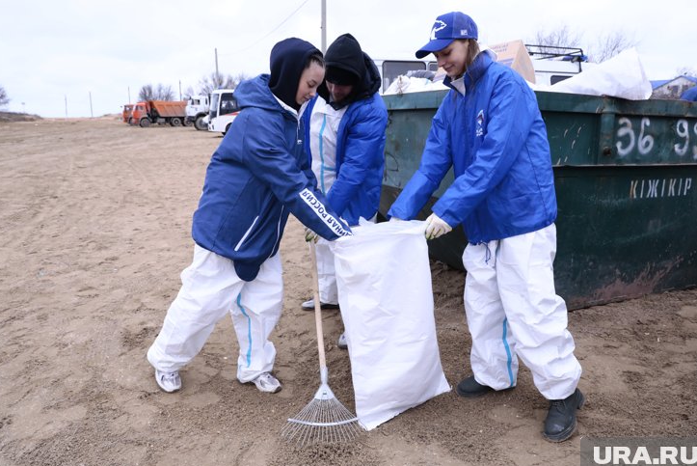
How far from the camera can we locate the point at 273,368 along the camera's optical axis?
10.3ft

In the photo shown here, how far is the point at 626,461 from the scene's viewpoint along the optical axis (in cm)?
230

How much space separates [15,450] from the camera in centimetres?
239

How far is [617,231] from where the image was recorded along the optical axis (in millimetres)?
3683

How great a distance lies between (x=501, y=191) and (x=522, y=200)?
9 centimetres

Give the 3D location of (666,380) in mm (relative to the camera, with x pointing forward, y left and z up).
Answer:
(2977, -1710, -793)

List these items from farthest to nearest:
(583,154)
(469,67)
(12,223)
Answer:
(12,223), (583,154), (469,67)

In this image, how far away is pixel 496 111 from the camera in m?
2.26

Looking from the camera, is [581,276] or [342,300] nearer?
[342,300]

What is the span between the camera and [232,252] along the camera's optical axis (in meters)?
2.50

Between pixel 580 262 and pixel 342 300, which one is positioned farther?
pixel 580 262

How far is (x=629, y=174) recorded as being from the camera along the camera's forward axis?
3.60 m

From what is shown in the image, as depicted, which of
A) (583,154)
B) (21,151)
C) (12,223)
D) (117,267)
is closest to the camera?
(583,154)

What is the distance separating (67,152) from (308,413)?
1515 cm

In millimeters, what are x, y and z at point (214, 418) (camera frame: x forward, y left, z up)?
(2637, 641, -885)

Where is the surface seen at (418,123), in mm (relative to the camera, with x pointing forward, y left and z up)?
(3779, -483, 755)

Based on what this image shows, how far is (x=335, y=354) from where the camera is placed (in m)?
3.33

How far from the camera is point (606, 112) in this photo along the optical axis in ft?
11.0

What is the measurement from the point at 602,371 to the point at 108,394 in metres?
2.65

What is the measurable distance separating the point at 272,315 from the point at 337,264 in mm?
535

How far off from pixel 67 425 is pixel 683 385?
3.09 m

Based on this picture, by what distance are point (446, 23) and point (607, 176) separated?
181 centimetres

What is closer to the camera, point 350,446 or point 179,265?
point 350,446
